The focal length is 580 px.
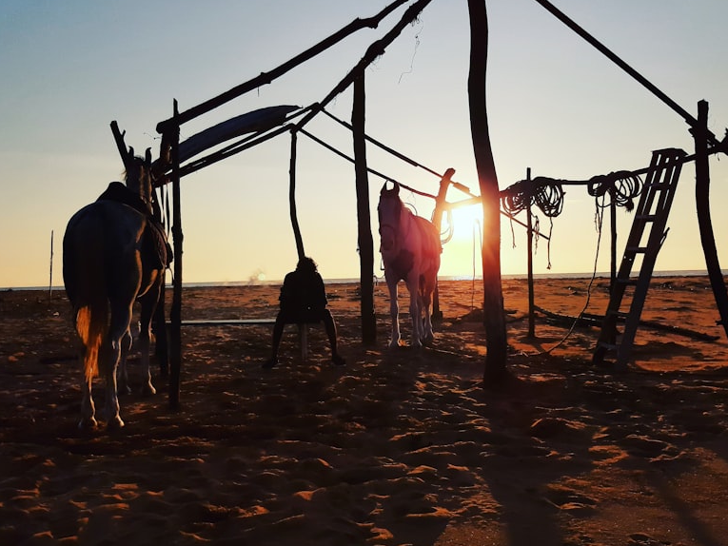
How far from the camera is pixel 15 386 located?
8044 mm

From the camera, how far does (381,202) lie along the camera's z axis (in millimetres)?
11194

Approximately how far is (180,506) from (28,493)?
48.2 inches

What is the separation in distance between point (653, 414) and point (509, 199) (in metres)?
7.93

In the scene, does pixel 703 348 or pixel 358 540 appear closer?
pixel 358 540

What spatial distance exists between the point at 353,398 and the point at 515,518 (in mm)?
3475

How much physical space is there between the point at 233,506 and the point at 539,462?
236 cm

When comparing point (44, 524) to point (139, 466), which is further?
point (139, 466)

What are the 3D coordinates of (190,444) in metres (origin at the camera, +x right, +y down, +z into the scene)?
(-1.55, 1.53, 5.22)

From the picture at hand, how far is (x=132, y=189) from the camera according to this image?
7963mm

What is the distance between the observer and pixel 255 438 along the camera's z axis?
5412mm

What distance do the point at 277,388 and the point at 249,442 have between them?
2.34 metres

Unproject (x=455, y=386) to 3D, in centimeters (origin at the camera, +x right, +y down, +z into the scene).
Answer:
(116, 145, 756)

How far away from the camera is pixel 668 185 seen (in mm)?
8655

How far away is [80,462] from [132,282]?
2.11 meters

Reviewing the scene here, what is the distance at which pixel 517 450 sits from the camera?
16.2ft

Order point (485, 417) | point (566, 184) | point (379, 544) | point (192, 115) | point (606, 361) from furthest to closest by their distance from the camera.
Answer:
point (566, 184), point (606, 361), point (192, 115), point (485, 417), point (379, 544)

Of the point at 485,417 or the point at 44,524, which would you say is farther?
the point at 485,417

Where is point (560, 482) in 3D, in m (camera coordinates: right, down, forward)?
(1.39, 1.48, 4.21)

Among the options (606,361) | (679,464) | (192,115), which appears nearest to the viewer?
(679,464)

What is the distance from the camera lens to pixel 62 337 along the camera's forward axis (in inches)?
557

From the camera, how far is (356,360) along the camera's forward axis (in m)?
9.68

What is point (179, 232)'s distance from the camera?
7.03 m
